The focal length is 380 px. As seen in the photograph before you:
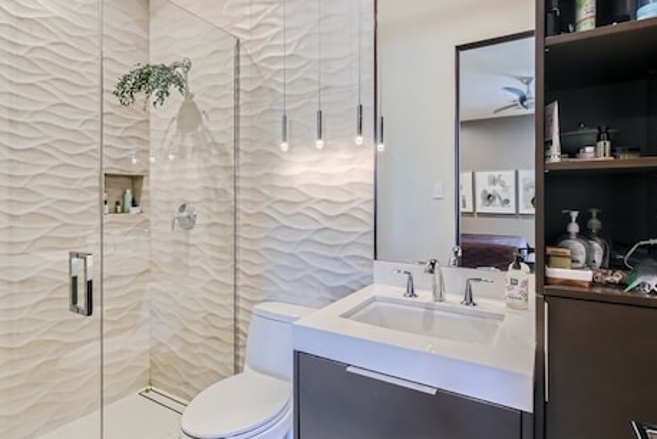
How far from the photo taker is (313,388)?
1.23 metres

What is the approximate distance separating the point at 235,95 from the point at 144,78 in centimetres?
64

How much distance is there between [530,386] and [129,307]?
7.06ft

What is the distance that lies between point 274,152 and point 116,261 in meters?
1.15

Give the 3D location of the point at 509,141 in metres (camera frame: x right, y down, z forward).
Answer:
(0.68, -0.30, 1.46)

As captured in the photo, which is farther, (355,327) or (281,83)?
(281,83)

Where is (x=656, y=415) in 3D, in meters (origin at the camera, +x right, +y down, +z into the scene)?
(0.70, 0.42, 0.88)

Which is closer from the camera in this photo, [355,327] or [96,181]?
[355,327]

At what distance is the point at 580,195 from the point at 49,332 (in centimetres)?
246

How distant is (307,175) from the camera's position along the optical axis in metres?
1.86

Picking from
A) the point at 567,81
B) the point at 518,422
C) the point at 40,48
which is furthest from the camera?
the point at 40,48

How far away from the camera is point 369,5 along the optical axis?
1662 mm

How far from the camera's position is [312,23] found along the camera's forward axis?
180 cm

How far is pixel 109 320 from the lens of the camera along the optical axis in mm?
2155

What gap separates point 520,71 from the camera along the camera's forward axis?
1420 millimetres

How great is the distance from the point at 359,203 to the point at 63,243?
1.59m

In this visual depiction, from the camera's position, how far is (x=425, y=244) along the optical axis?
162 cm

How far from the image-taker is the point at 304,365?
1.25 m

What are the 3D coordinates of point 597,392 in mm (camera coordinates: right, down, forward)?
(621, 399, 933)

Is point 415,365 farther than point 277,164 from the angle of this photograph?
No

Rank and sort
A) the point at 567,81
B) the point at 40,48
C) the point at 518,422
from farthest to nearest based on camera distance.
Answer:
1. the point at 40,48
2. the point at 567,81
3. the point at 518,422

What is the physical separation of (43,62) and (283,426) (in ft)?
7.02

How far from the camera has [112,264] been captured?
7.00 feet
